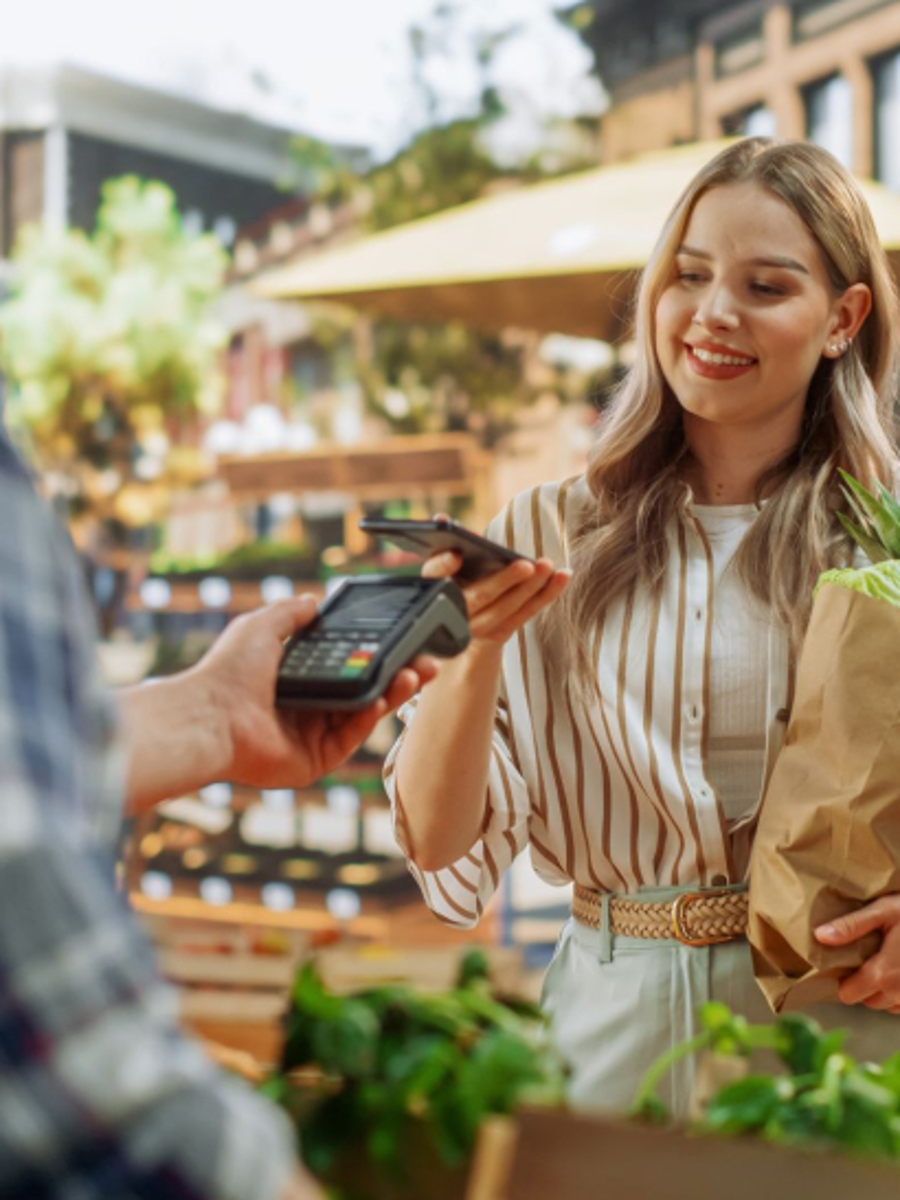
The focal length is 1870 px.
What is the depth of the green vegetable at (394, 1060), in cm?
109.6
